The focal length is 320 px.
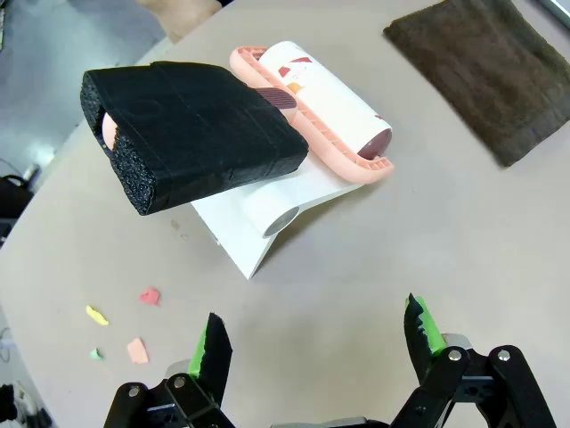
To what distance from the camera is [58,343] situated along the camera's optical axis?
274 mm

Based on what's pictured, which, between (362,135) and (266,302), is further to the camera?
(266,302)

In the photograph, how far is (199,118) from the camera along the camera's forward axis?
0.123 m

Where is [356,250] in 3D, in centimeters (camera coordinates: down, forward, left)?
(1.4, 23.7, -4.9)

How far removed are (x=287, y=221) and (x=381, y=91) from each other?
157 mm

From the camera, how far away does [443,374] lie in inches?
3.10

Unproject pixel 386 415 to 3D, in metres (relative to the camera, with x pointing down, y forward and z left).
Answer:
(0.145, 0.218, -0.075)

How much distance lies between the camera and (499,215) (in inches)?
8.70

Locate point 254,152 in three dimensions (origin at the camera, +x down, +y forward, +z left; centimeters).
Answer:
(-3.2, 12.9, 1.5)

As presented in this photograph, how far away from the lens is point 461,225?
0.226 meters

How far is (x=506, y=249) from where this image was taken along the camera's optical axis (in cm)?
21.7

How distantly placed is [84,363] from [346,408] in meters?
0.261

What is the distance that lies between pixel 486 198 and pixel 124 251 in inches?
12.47

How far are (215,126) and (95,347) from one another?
26.7 centimetres

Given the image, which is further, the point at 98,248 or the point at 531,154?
the point at 98,248

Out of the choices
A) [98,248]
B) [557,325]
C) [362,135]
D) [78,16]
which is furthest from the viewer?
[78,16]

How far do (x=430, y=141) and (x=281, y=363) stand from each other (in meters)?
0.212

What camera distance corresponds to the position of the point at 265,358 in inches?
9.38

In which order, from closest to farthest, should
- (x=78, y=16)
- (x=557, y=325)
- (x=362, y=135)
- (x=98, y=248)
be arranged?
(x=362, y=135) < (x=557, y=325) < (x=98, y=248) < (x=78, y=16)

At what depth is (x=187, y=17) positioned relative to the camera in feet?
1.114

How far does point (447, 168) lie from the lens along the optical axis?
0.232 metres

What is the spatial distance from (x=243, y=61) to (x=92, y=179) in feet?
0.673
